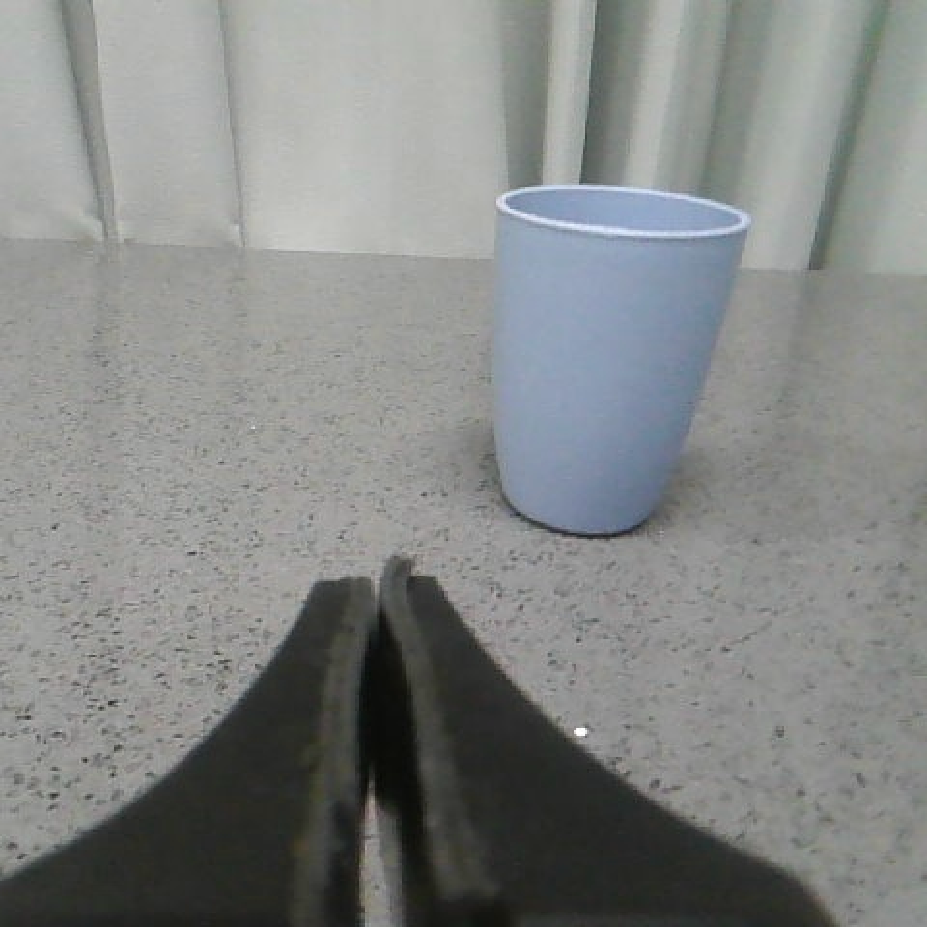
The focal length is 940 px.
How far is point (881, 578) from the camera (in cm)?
30.4
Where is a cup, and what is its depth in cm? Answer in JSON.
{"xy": [613, 275], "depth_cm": 27.1}
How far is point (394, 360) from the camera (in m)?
0.47
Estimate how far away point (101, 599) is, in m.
0.27
